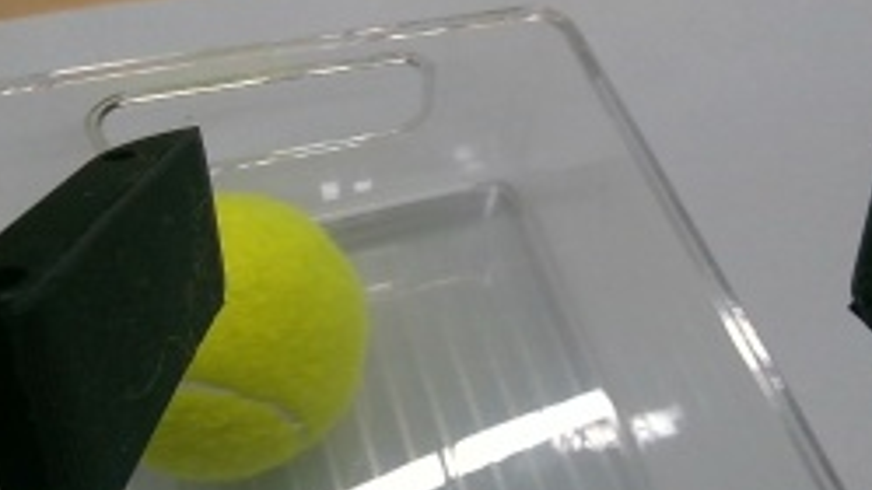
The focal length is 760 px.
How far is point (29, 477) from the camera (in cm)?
6.8
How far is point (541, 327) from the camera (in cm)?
23.4
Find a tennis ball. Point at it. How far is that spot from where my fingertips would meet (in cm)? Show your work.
Where the fingertips would meet: at (523, 201), depth ≈ 10.8 cm
Tennis ball: at (271, 383), depth ≈ 16.7 cm
Ahead = object depth − fingertip depth = 16.7 − 10.8 = 5.9 cm
Right of the fingertips ≈ -5.3 cm
Down from the fingertips ≈ 3.7 cm
Distance = √(ahead² + right² + down²) = √(5.9² + (-5.3)² + 3.7²) = 8.8 cm
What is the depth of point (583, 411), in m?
0.221
